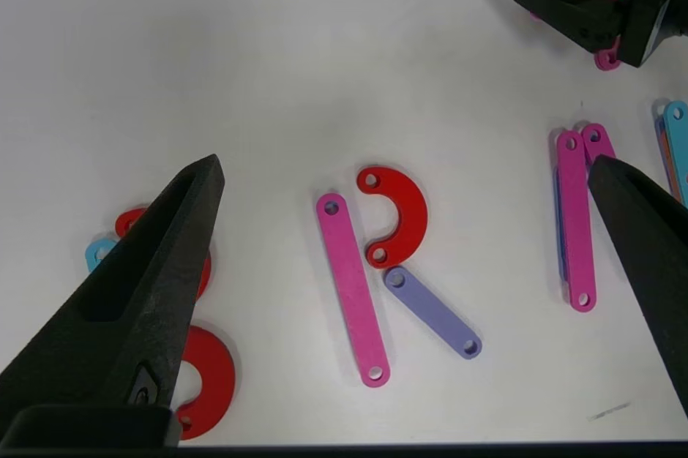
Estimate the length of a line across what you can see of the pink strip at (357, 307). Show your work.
Actual size: about 13.2 cm
Edge pixels: (328, 194), (378, 386)
Size in pixels = sqrt((378 - 328)^2 + (386 - 194)^2) = 198 px
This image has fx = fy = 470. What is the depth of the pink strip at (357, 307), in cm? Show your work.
Distance = focal length * actual size / size in pixels = 470 * 13.2 / 198 = 31.3 cm
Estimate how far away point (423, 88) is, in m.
0.328
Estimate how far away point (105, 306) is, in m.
0.078
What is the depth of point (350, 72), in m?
0.320
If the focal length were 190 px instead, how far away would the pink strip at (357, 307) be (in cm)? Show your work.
Distance = focal length * actual size / size in pixels = 190 * 13.2 / 198 = 12.7 cm
